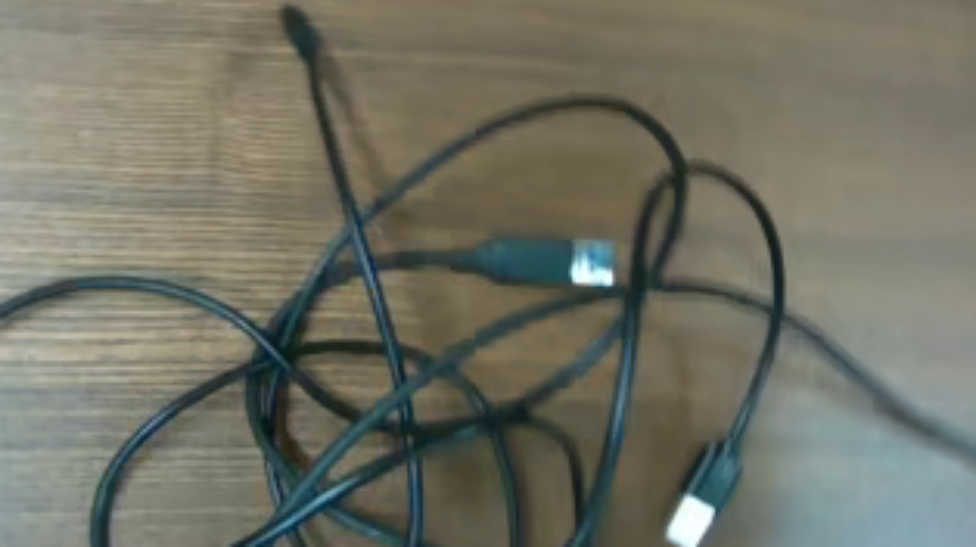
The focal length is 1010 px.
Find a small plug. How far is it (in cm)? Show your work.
Location: (713, 473)
Opposite edges: (679, 545), (728, 448)
Size in the image = √((728 − 679)² + (545 − 448)²) = 109 px
Actual size ≈ 3.3 cm
Depth = focal length × actual size ÷ size in the image = 1010 × 3.3 ÷ 109 = 30.6 cm
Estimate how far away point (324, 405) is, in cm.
28.8
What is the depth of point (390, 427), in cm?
29.2
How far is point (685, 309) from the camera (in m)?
0.33
